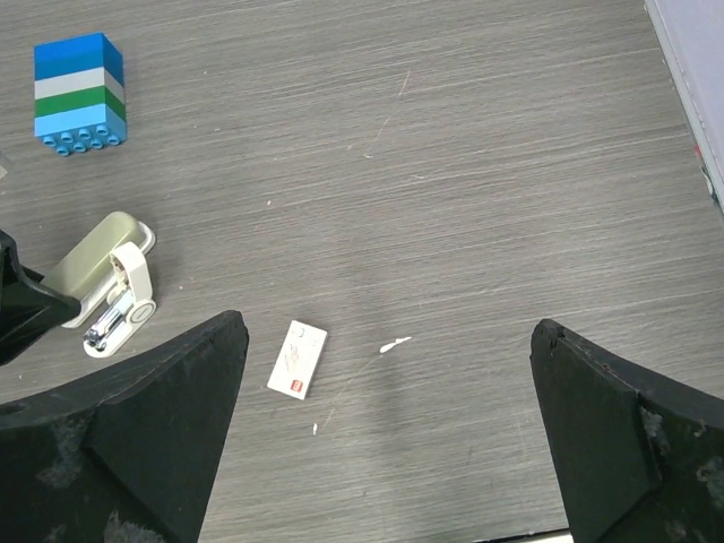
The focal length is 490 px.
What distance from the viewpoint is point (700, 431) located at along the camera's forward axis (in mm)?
63

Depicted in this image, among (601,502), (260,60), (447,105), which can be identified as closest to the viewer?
(601,502)

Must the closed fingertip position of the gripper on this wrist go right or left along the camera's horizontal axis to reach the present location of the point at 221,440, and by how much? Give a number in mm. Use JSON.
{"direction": "left", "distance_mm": 45}

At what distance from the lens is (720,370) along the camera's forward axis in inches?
13.94

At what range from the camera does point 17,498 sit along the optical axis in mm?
64

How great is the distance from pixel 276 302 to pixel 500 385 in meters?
0.192

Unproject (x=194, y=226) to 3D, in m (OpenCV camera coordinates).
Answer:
(-0.145, -0.039, 0.435)

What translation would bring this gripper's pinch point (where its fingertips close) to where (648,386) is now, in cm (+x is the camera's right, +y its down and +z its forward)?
(4.6, 0.4, -6.3)

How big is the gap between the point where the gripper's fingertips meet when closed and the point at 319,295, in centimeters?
26.1

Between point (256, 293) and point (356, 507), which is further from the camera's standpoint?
point (256, 293)

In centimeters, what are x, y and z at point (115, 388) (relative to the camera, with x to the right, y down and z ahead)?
(-4.4, 2.1, 9.1)

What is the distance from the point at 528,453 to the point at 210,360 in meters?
0.305

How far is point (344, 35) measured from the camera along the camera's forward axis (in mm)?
467

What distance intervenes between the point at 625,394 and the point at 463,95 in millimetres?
399

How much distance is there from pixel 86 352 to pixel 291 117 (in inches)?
10.46

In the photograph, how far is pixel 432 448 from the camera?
367 millimetres

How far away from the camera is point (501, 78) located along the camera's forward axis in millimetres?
437

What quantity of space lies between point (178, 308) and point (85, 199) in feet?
0.456

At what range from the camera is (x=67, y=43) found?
18.02 inches

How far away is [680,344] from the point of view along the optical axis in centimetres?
36.2

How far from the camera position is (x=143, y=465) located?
0.093 metres

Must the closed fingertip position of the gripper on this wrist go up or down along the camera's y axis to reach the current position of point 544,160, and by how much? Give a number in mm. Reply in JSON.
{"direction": "up", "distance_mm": 114}

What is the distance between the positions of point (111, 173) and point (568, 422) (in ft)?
1.506

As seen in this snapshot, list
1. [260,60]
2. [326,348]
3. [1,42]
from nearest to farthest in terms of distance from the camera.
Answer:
[326,348]
[260,60]
[1,42]

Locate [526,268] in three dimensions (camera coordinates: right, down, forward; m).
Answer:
(0.135, -0.002, 0.392)

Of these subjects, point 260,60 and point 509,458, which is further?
point 260,60

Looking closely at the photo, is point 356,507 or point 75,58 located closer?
point 356,507
